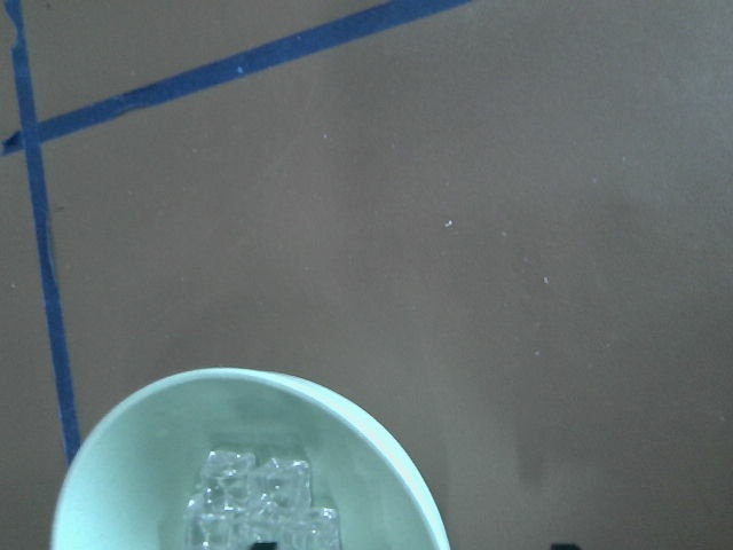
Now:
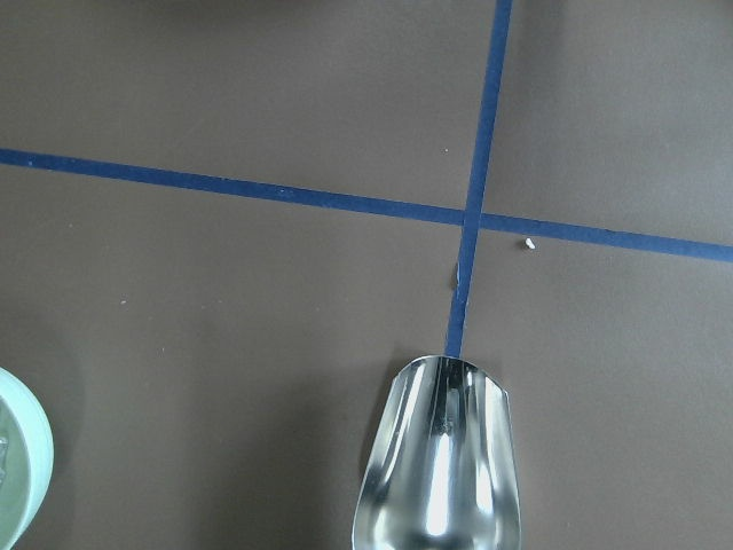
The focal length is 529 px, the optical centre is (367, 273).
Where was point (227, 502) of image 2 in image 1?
out of view
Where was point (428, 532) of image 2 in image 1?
out of view
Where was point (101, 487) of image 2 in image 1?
out of view
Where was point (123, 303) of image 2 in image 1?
[447, 224]
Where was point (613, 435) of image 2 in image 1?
out of view
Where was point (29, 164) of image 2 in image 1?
[239, 73]
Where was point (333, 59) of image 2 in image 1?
out of view
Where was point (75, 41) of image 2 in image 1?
out of view
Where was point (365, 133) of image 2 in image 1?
out of view
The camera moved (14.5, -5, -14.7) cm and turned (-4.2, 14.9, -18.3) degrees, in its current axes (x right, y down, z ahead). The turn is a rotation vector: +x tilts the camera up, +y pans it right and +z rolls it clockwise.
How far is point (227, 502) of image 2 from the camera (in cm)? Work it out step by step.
Same point in image 1: out of view, so can't triangulate
Depth ~ 34.4 cm
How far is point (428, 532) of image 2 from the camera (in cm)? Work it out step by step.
Same point in image 1: out of view, so can't triangulate
Depth ~ 31.4 cm
